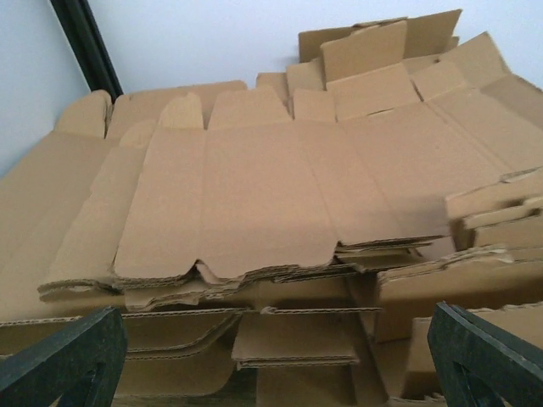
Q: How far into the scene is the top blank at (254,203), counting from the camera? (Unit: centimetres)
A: 24.3 cm or so.
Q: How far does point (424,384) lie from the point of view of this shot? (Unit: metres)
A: Around 0.126 m.
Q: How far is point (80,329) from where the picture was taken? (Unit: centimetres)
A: Depth: 7.7 cm.
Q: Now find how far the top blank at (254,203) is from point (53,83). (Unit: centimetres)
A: Approximately 31.8 cm.
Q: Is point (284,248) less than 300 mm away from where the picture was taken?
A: Yes.
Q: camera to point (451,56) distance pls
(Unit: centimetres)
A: 38.2 cm or so.
